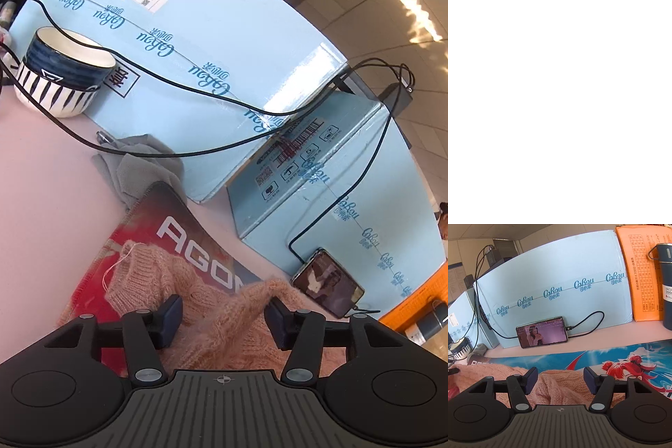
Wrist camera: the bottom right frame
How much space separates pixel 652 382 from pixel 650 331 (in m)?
0.17

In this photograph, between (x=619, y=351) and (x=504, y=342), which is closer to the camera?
(x=619, y=351)

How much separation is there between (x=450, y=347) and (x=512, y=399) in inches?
40.15

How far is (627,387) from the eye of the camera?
74mm

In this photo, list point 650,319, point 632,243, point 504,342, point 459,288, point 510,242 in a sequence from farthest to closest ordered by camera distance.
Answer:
1. point 510,242
2. point 459,288
3. point 504,342
4. point 650,319
5. point 632,243

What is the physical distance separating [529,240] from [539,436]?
4.64 meters

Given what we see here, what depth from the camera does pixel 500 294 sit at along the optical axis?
35.6cm

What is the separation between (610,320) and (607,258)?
17.4cm

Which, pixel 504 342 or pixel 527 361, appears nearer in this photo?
pixel 527 361

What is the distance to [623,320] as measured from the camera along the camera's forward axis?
1.139 ft

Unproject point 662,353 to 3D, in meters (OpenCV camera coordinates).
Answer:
(0.209, 0.035, 0.198)

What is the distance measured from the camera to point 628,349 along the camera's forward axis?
0.25m

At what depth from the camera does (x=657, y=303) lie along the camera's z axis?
284mm

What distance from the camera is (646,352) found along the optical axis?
224 millimetres

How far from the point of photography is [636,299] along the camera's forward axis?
30.8cm

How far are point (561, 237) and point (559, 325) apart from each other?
3.95 m

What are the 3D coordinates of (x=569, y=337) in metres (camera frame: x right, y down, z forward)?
(0.027, 0.004, 0.381)

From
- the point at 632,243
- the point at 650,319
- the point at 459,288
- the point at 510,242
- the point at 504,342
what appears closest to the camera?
the point at 632,243

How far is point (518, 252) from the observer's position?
3.41m

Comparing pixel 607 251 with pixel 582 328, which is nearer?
pixel 607 251

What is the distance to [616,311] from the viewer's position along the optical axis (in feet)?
1.10

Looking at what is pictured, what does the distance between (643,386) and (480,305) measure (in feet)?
1.82

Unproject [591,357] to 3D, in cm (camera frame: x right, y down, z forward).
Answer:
(6.8, 4.7, 27.2)
